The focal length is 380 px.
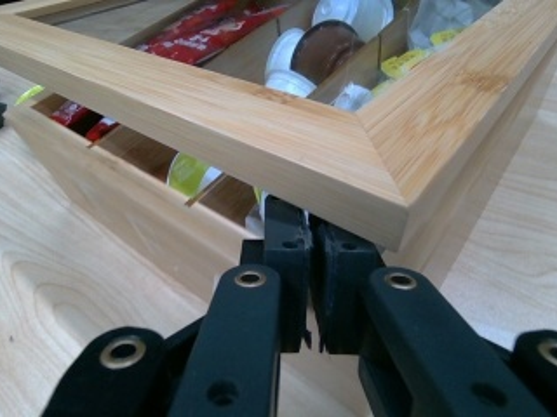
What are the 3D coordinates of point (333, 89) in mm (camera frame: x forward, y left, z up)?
(180, -26, 57)

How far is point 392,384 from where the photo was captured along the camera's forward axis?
0.066 meters

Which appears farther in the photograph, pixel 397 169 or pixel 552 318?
pixel 552 318

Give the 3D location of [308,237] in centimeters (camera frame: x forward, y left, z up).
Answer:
(8.1, -0.6, -0.6)

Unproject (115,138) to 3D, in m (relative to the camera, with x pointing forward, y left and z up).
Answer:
(0.179, 0.078, 0.034)

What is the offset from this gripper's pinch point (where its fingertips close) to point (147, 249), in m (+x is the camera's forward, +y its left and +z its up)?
(0.087, 0.077, -0.015)

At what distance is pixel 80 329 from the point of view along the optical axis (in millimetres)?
194

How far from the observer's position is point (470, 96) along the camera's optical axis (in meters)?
0.096

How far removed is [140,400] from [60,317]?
0.188 metres

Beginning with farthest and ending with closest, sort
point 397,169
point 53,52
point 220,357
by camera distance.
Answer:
point 53,52, point 397,169, point 220,357

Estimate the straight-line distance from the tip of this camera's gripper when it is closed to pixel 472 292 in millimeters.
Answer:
112

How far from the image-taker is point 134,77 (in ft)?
0.399

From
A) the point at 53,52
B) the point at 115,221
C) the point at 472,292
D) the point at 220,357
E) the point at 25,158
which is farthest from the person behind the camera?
the point at 25,158

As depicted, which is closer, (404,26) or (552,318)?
(552,318)

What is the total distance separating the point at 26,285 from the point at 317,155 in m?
0.216

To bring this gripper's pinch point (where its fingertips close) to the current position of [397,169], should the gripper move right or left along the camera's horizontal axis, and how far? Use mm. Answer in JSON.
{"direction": "right", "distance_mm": 17}

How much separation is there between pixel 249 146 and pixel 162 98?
3.6 cm

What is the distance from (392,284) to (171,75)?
9.4 cm

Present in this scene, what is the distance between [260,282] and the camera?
7.0 centimetres

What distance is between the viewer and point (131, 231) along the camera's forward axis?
0.194 metres

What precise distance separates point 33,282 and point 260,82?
0.184 m

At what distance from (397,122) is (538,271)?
14.2cm

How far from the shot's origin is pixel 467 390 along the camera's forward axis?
0.156 ft

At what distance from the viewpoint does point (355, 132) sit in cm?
8.6

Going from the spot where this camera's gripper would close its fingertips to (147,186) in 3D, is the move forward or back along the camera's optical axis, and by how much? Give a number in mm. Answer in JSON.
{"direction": "forward", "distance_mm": 35}

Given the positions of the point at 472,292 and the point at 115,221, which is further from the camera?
the point at 115,221

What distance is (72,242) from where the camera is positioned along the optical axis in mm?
237
